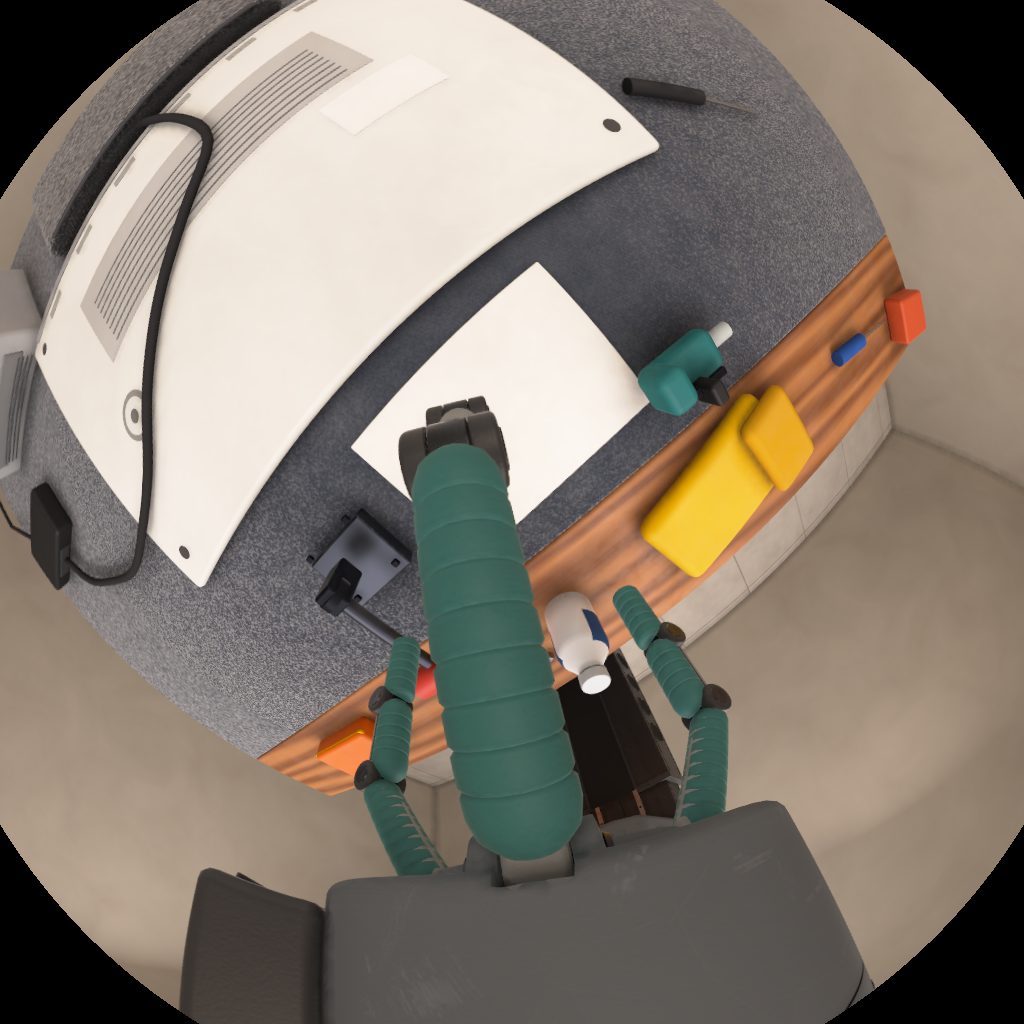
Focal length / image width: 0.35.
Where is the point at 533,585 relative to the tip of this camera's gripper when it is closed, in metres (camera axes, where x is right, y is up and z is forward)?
(0.033, -0.068, 0.291)

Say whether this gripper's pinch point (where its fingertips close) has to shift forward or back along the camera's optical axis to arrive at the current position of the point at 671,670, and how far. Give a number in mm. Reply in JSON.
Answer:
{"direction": "back", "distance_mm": 43}

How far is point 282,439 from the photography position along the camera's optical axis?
0.33m

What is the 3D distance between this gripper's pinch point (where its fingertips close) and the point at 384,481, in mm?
260

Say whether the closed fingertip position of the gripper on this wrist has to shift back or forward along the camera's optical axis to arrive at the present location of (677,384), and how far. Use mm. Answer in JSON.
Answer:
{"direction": "forward", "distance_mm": 116}

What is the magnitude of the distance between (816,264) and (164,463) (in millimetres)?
963

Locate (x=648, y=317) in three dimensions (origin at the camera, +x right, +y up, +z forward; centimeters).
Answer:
(15.3, 21.7, 34.4)

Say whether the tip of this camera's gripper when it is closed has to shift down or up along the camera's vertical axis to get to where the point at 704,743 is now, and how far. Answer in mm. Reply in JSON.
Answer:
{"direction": "down", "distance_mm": 51}

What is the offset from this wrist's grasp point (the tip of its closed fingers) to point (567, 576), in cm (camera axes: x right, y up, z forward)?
(7.8, -5.6, 29.2)

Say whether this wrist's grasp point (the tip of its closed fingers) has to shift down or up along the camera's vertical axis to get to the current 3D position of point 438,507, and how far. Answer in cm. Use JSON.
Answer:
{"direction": "up", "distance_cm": 2.9}

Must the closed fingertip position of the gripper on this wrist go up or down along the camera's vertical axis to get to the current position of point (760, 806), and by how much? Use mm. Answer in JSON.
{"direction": "down", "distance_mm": 17}

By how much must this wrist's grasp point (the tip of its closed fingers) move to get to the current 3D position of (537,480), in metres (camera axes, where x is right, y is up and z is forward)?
(0.034, 0.064, 0.231)

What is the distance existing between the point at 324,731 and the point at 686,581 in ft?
2.38

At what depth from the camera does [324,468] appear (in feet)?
1.21

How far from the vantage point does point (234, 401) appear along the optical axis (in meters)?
0.30

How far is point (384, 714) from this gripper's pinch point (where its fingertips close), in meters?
0.09

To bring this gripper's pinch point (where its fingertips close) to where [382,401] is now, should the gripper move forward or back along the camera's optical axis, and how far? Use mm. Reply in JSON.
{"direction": "forward", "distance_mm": 177}

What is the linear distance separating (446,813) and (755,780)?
1.87m

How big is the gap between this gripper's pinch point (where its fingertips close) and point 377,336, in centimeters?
26.8

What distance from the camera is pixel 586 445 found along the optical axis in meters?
0.40
